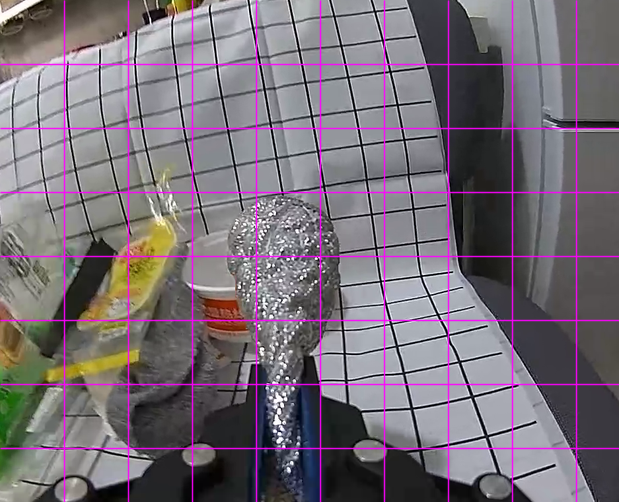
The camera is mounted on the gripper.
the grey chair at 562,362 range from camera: 276 millimeters
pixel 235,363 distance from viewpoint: 350 millimeters
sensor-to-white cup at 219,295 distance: 334 millimeters
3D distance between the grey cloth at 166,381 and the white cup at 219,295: 99 millimeters
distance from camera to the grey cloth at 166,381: 251 millimeters
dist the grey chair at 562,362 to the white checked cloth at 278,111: 365 millimeters
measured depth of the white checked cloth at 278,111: 419 millimeters
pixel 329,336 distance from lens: 376 millimeters
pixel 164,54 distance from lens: 403 millimeters
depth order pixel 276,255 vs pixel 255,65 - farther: Pixel 255,65
